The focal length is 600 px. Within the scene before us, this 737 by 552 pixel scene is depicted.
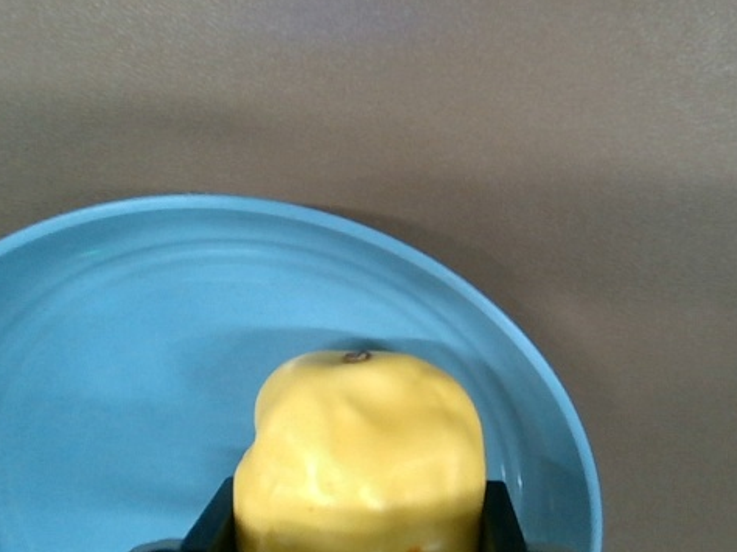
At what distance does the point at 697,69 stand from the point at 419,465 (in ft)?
0.39

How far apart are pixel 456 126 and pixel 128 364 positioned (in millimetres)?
109

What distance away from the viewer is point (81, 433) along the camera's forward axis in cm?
17.4

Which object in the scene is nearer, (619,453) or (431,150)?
(431,150)

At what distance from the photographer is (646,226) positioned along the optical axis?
158 millimetres

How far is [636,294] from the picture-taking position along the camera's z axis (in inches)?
6.43

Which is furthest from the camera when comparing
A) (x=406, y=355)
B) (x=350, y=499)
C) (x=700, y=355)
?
(x=700, y=355)

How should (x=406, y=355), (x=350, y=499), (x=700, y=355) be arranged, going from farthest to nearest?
1. (x=700, y=355)
2. (x=406, y=355)
3. (x=350, y=499)

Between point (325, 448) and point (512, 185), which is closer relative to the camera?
point (325, 448)

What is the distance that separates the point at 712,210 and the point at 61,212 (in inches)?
6.84

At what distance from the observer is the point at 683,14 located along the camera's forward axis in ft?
0.47

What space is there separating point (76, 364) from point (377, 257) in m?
0.09

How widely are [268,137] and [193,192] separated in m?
0.02

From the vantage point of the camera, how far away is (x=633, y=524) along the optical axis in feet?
0.60

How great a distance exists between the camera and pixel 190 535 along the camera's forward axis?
0.13 m

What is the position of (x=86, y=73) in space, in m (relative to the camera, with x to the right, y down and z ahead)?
(-0.069, -0.050, 0.154)

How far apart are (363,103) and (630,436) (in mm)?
124

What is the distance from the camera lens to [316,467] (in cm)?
12.5

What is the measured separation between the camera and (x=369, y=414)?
0.427ft

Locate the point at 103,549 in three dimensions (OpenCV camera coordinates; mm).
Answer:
(-80, 83, 184)

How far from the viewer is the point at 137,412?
172mm

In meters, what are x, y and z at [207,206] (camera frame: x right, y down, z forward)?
(-0.034, -0.015, 0.132)
